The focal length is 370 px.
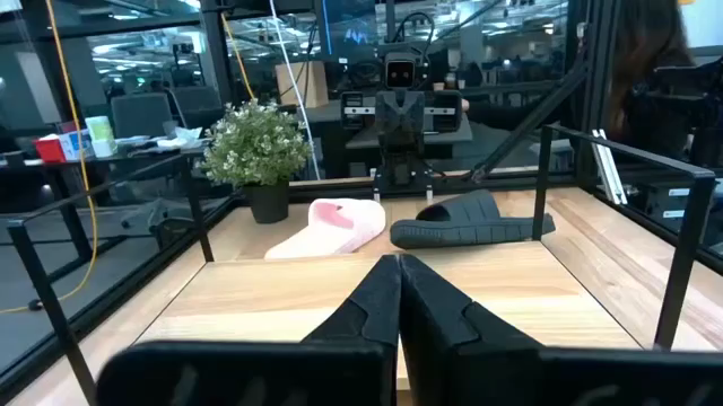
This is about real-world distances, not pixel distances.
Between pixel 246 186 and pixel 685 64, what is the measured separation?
2.765ft

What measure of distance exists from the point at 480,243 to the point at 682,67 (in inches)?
23.58

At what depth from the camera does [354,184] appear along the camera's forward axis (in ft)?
2.72

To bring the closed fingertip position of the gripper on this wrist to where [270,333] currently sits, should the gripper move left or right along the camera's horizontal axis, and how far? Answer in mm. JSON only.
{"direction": "left", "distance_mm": 93}

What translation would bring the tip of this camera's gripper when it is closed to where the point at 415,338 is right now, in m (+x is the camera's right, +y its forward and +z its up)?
(0.001, -0.029, -0.010)

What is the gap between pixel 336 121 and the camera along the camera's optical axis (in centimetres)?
106.8

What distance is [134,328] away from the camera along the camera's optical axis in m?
0.41

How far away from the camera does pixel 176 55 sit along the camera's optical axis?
10.298ft

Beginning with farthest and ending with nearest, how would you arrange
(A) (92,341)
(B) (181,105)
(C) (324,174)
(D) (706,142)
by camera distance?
(B) (181,105) > (C) (324,174) > (D) (706,142) > (A) (92,341)

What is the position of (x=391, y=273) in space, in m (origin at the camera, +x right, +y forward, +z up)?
(0.006, 0.089, -0.016)

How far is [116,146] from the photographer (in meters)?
2.27

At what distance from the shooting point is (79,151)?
2135 millimetres

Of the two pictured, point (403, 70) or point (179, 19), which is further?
point (179, 19)

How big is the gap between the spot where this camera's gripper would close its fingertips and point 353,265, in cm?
31.4

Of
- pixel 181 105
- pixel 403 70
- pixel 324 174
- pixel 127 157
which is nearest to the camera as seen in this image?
pixel 403 70

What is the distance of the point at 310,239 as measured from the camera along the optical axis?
1.758 ft

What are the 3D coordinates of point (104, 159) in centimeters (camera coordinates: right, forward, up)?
(-150.2, 208.8, 27.7)

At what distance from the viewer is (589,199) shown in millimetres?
678

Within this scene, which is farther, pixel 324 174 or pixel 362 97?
pixel 324 174

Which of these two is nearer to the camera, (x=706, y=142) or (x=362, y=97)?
(x=362, y=97)

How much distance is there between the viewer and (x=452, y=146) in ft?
3.43

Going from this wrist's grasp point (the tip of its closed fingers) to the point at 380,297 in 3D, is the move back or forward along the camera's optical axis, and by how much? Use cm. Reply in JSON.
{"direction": "back", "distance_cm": 3.5}

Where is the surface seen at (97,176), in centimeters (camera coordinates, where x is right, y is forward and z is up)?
(-178.9, 242.3, 20.8)

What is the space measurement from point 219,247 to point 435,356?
601 millimetres

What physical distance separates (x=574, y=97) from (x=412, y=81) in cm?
35.1

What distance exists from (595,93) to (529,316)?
1.810 ft

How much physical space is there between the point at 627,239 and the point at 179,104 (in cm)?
291.5
